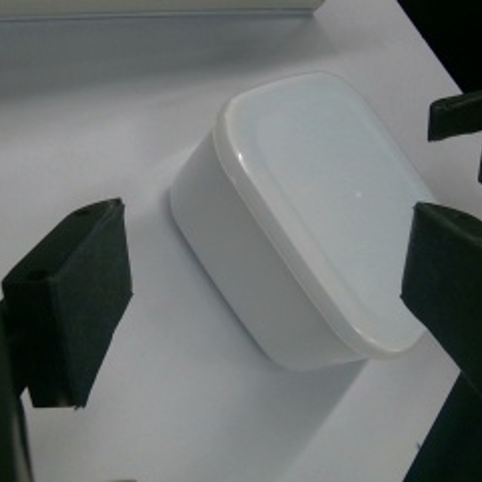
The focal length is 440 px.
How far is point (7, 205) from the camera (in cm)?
16.9
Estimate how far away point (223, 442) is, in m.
0.18
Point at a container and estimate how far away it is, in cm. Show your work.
Location: (306, 215)
Edge pixels: (229, 103), (402, 352)
Apparent size = sqrt((402 - 229)**2 + (352 - 103)**2) = 303 px
True size ~ 11.4 cm
Depth = focal length * true size / apparent size = 440 * 11.4 / 303 = 16.6 cm
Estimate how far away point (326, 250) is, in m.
0.16
